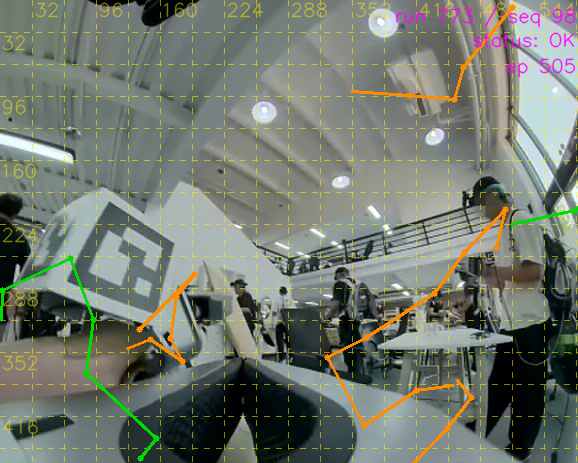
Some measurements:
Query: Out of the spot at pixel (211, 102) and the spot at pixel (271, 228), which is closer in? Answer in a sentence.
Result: The spot at pixel (211, 102) and the spot at pixel (271, 228) differ in depth, and the closer of them is the spot at pixel (211, 102).
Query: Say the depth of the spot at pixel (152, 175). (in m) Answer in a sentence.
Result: Looking through the camera, the spot at pixel (152, 175) is about 2.17 metres away.
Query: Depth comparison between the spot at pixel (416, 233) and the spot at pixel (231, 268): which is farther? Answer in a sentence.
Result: Of the spot at pixel (416, 233) and the spot at pixel (231, 268), the one with the larger depth is the spot at pixel (416, 233).
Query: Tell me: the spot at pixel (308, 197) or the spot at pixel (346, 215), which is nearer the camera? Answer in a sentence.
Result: Of the spot at pixel (308, 197) and the spot at pixel (346, 215), nearest the camera position is the spot at pixel (346, 215).
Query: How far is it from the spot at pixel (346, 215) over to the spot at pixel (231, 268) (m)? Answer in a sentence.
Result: The direct distance between the spot at pixel (346, 215) and the spot at pixel (231, 268) works out to 4.34 metres.
